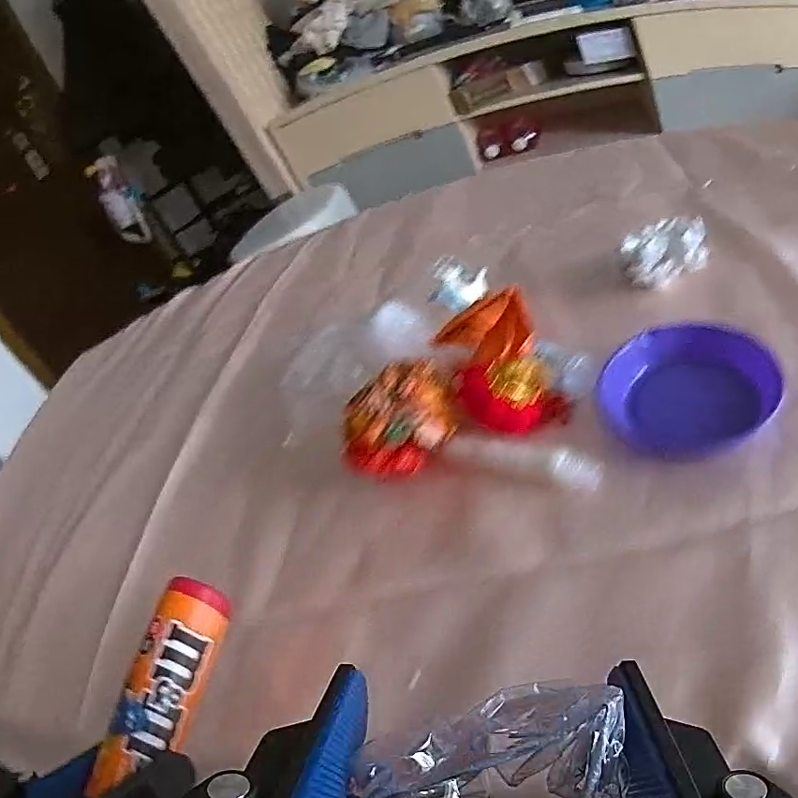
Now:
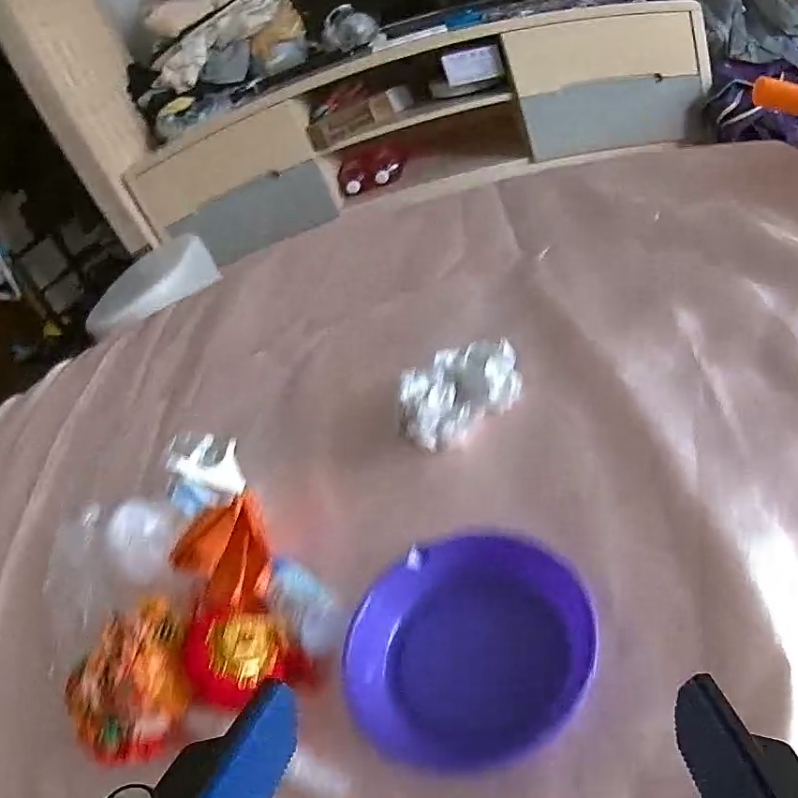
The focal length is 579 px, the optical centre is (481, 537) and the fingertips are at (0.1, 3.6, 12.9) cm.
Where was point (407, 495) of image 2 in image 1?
[626, 314]
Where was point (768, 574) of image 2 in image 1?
out of view
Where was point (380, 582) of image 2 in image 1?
[622, 348]
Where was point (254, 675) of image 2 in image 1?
[523, 401]
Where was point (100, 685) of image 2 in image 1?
[389, 397]
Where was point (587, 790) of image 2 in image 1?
[782, 481]
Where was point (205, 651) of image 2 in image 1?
[485, 380]
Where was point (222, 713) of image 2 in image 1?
[483, 438]
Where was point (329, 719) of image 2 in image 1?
[577, 440]
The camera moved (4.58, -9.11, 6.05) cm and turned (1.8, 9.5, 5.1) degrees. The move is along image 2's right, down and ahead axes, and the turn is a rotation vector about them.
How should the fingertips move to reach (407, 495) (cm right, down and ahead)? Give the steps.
Match in image 1: (626, 314)
Lens distortion: too large to triangulate
Depth ≈ 22.0 cm
Right of the camera = (x − centre x) × depth ÷ focal length = (407 − 481) × 22.0 ÷ 579 = -2.8 cm
Down from the camera = (y − centre y) × depth ÷ focal length = (495 − 537) × 22.0 ÷ 579 = -1.6 cm
Offset = (right, down, depth) − fingertips = (-2.8, -1.6, 22.0) − (0.1, 3.6, 12.9) = (-2.9, -5.2, 9.1) cm
Between the fingers? no
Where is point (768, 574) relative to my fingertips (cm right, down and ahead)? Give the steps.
Match in image 1: out of view, so can't triangulate
Depth ≈ 16.3 cm
Right of the camera ≈ 8.9 cm
Down from the camera ≈ 1.2 cm
Offset = (right, down, depth) − fingertips = (8.9, 1.2, 16.3) − (0.1, 3.6, 12.9) = (8.8, -2.4, 3.4) cm
Between the fingers? no
